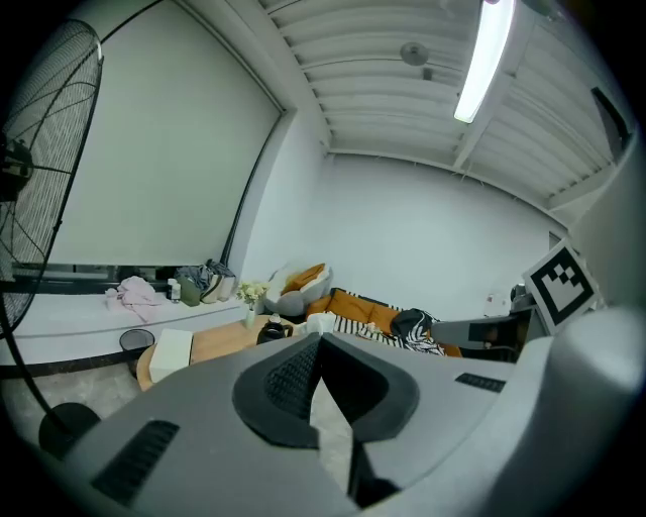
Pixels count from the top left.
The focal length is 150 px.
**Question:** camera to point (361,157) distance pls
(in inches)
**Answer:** 76.1 in

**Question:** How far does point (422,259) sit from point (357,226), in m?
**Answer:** 0.921 m

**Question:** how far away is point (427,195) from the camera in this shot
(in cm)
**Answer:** 165.1 cm

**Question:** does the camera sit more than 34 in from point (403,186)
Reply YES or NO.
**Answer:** YES

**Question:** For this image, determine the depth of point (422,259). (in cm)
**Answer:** 167.6 cm

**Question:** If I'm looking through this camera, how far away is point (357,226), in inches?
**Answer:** 76.5 in

